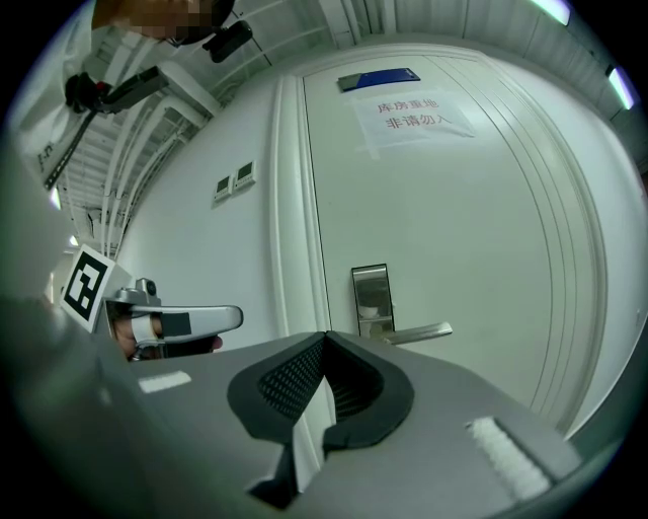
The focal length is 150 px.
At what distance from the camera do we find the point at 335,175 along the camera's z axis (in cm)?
33.8

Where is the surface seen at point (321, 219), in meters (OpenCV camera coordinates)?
(-0.011, -0.088, 0.339)

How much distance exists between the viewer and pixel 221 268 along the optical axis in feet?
1.403

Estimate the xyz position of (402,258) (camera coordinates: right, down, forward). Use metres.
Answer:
(0.146, 0.001, 0.276)

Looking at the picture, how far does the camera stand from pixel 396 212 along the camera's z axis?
0.287 meters

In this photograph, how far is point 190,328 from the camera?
0.313 feet

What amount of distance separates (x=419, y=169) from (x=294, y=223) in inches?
12.08

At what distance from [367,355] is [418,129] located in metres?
0.473

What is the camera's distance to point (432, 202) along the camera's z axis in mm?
264

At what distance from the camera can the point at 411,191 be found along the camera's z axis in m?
0.280

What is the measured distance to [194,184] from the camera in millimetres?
563

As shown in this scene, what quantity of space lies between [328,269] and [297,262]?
0.234ft

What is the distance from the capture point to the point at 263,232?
14.99 inches

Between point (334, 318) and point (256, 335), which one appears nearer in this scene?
point (334, 318)

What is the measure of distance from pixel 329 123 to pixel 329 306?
497 millimetres

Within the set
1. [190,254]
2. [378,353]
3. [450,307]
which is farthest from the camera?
[190,254]

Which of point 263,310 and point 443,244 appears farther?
point 263,310
